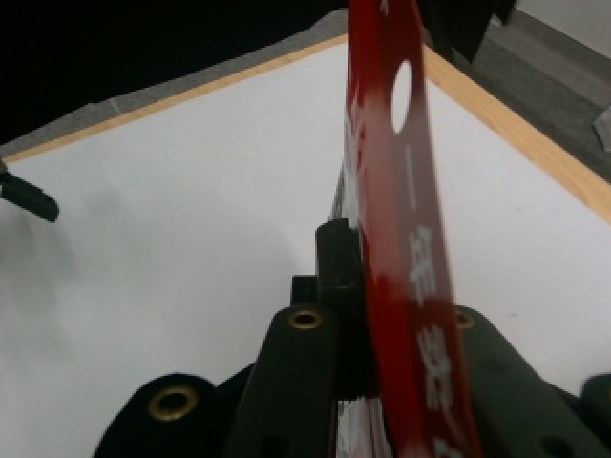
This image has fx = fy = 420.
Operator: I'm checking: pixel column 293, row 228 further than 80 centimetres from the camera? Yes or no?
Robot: No.
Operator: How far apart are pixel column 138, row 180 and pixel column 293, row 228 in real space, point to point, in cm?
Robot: Estimated: 15.3 centimetres.
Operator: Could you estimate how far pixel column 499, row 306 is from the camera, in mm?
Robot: The depth is 306 millimetres.
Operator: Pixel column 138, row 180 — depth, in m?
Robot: 0.385 metres.
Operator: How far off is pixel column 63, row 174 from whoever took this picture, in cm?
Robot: Around 39.1 centimetres.
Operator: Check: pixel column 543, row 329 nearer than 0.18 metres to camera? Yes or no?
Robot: No.
